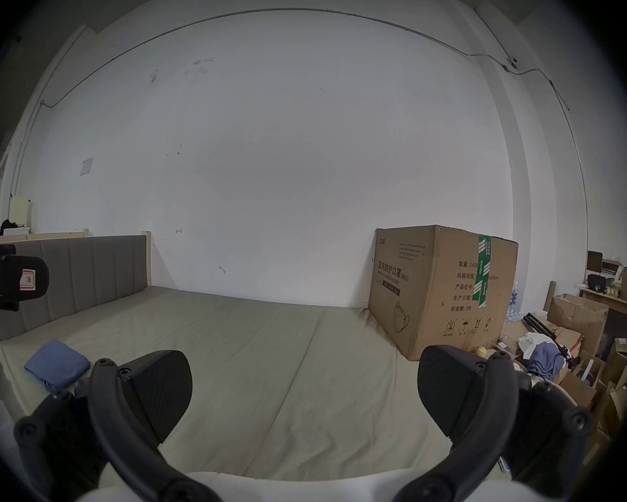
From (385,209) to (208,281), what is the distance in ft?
3.975

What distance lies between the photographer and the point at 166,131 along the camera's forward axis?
1.070m

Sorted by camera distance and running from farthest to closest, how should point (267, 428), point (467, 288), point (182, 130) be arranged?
point (182, 130) → point (467, 288) → point (267, 428)

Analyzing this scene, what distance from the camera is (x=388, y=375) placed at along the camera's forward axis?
54.7 centimetres

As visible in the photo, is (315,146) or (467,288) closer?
(467,288)

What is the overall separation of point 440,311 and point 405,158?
1.018 m

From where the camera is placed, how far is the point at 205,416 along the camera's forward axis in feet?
0.996

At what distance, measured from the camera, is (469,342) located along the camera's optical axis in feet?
2.071

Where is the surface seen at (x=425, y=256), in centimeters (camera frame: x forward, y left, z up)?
(64.8, -39.5, -1.9)

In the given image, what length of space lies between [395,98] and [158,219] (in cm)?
191.3

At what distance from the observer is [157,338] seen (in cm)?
54.8

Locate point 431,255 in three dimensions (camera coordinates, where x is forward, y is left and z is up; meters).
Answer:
(0.616, -0.399, -0.015)

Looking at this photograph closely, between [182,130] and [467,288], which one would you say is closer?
[467,288]

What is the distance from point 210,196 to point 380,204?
41.95 inches

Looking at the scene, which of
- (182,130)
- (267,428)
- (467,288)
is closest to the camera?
(267,428)

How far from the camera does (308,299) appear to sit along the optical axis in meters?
1.217

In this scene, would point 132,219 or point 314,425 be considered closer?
point 314,425

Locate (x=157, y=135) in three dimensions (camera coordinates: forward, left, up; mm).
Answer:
(1065, 1158, 886)

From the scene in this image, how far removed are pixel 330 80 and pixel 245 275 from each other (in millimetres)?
1481

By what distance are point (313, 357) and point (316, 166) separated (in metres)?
1.021

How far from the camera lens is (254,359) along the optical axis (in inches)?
22.82

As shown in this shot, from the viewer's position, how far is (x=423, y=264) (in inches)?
25.98

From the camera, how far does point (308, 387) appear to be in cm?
47.6
